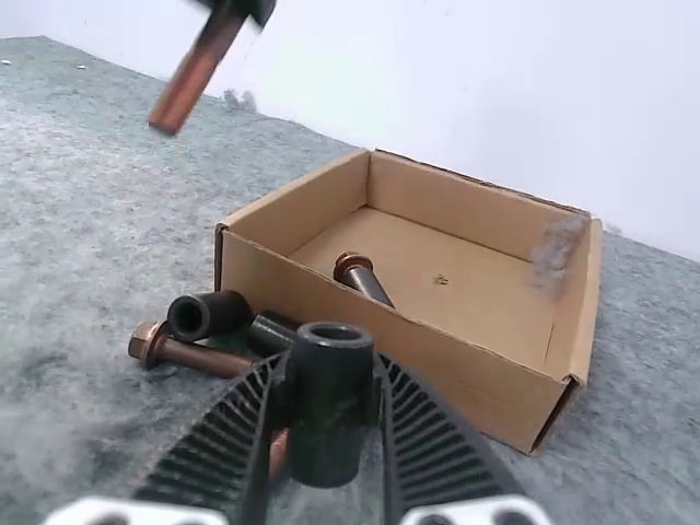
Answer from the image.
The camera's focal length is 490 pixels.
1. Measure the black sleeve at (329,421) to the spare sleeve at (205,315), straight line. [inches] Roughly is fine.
4
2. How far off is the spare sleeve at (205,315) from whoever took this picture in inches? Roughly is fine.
7
